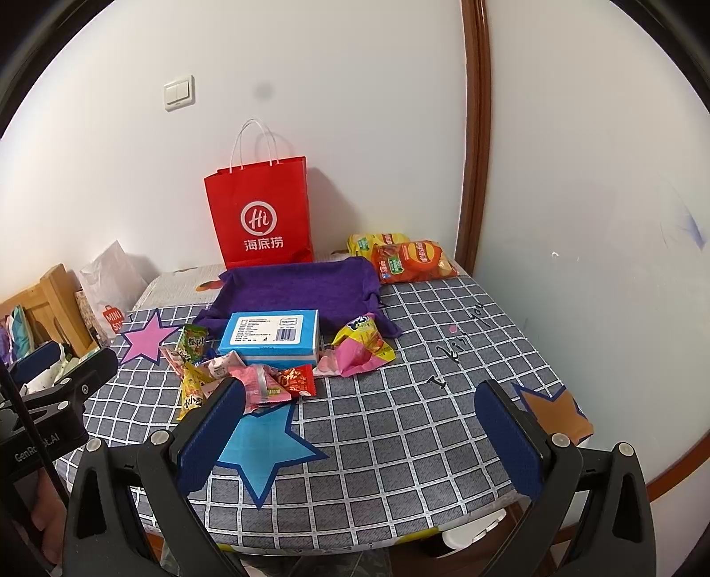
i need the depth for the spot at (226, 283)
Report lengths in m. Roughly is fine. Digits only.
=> 0.57
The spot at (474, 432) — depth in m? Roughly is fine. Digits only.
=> 0.32
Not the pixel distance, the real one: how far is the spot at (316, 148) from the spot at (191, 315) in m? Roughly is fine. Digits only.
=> 0.50
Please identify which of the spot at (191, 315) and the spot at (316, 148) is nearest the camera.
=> spot at (191, 315)
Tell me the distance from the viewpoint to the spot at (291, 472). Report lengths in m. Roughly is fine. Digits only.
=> 0.28
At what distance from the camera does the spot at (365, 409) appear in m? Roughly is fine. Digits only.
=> 0.36
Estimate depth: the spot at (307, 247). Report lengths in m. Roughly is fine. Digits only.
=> 0.64
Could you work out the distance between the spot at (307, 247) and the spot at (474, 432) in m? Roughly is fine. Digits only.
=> 0.53
